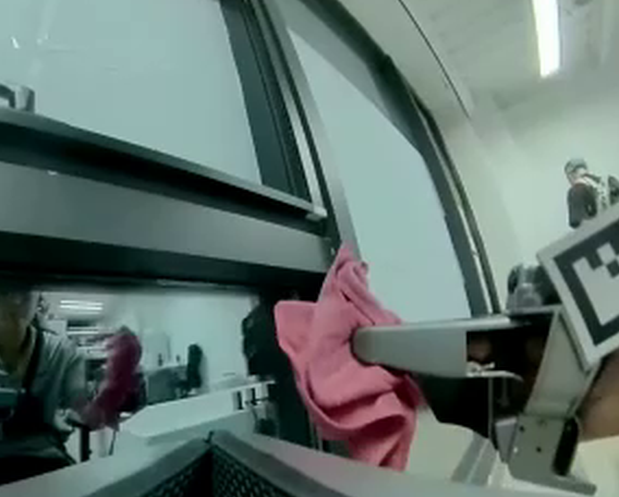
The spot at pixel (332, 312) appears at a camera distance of 9.9 inches.
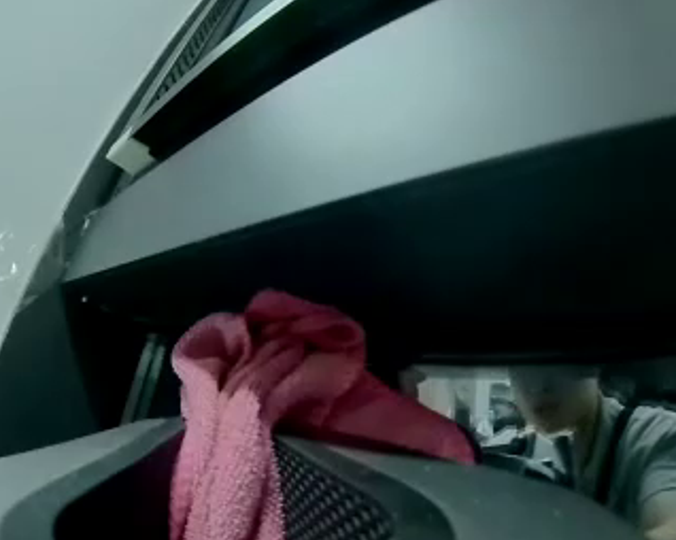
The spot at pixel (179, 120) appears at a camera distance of 5.6 inches.
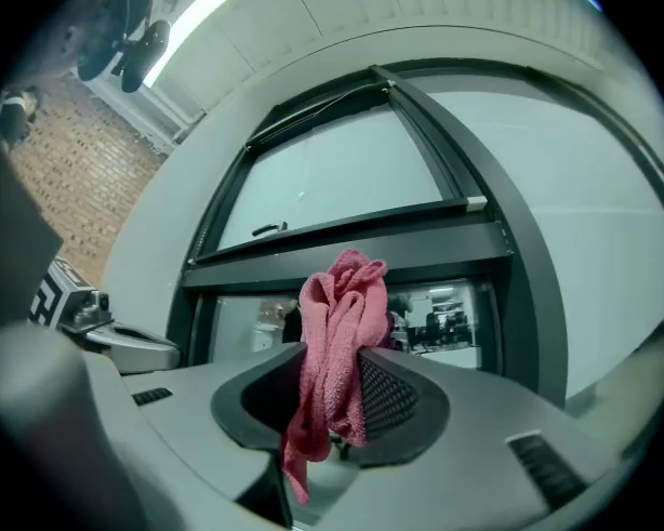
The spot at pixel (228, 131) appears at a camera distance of 26.6 inches.
